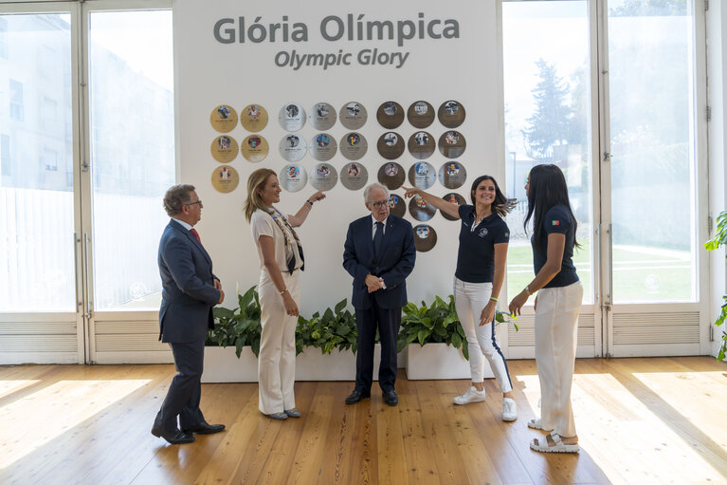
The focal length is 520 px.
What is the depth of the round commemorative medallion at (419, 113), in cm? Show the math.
Endpoints: (406, 114), (435, 114)
Physical size ≈ 25.9 cm
Size in pixels = 435 − 406 = 29 px
Distance = focal length × physical size ÷ size in pixels = 520 × 25.9 ÷ 29 = 464.4 cm
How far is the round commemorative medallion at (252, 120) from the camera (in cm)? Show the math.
Endpoints: (239, 118), (268, 118)
Physical size ≈ 26.2 cm
Size in pixels = 268 − 239 = 29 px
Distance = focal length × physical size ÷ size in pixels = 520 × 26.2 ÷ 29 = 469.8 cm
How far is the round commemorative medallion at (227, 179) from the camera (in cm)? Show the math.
Endpoints: (225, 165), (225, 193)
Physical size ≈ 26.3 cm
Size in pixels = 193 − 165 = 28 px
Distance = focal length × physical size ÷ size in pixels = 520 × 26.3 ÷ 28 = 488.4 cm
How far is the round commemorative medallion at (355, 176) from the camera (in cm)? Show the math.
Endpoints: (354, 162), (354, 190)
Physical size ≈ 26.2 cm
Size in pixels = 190 − 162 = 28 px
Distance = focal length × physical size ÷ size in pixels = 520 × 26.2 ÷ 28 = 486.6 cm
